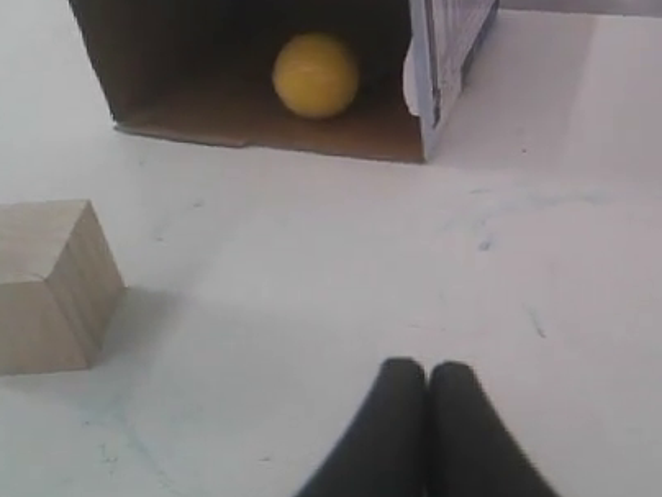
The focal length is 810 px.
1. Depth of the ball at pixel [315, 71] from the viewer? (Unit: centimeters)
about 56.1cm
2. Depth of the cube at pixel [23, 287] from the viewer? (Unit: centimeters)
about 37.2cm
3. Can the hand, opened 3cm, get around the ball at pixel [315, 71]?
no
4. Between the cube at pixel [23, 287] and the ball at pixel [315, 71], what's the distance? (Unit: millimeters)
about 253mm
